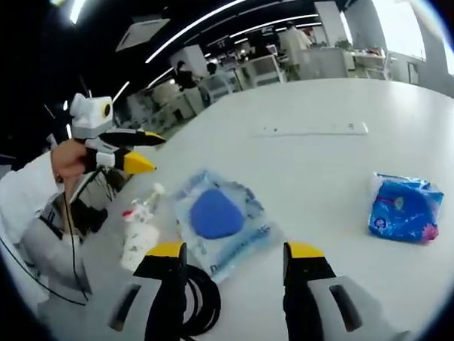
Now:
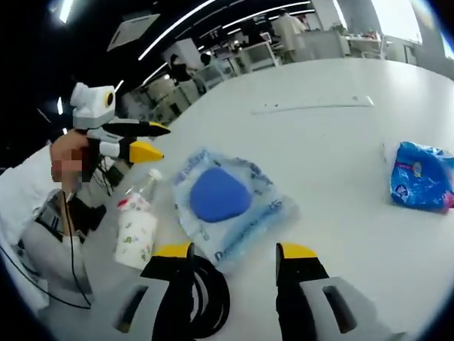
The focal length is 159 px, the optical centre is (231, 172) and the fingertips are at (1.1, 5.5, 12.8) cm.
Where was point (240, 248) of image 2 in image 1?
[232, 264]
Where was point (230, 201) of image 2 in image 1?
[225, 221]
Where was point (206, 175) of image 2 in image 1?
[206, 195]
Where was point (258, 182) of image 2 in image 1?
[251, 207]
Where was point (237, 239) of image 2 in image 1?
[229, 256]
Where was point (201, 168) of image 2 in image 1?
[202, 188]
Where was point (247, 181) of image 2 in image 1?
[242, 205]
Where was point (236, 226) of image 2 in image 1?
[229, 245]
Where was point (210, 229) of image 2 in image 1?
[207, 245]
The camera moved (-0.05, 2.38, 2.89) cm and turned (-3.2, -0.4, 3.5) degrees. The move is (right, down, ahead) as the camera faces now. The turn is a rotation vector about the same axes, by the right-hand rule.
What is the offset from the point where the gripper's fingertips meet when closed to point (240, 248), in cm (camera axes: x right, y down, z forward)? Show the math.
Same point in image 1: (232, 264)
Lens distortion: too large to triangulate
Estimated depth ≈ 13.5 cm
Right of the camera ≈ 0.8 cm
Down from the camera ≈ 7.1 cm
Offset = (right, down, depth) - fingertips = (0.8, 7.1, 13.5) - (1.1, 5.5, 12.8) = (-0.3, 1.6, 0.7) cm
Between the fingers? maybe
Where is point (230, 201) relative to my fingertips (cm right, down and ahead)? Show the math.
Same point in image 1: (225, 221)
Lens distortion: too large to triangulate
Estimated depth ≈ 19.7 cm
Right of the camera = (x - centre x) × depth / focal length = (230 - 231) × 19.7 / 159 = -0.1 cm
Down from the camera = (y - centre y) × depth / focal length = (201 - 172) × 19.7 / 159 = 3.6 cm
Offset = (right, down, depth) - fingertips = (-0.1, 3.6, 19.7) - (1.1, 5.5, 12.8) = (-1.2, -1.9, 6.9) cm
Between the fingers? no
